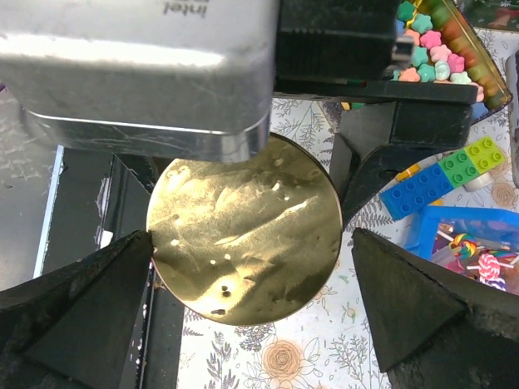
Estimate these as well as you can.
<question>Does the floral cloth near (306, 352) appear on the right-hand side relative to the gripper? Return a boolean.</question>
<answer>True</answer>
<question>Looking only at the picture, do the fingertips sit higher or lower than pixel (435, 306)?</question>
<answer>Higher</answer>
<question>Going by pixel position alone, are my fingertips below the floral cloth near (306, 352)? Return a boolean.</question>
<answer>False</answer>
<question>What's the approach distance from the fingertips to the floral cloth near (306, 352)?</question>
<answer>1.3 inches</answer>
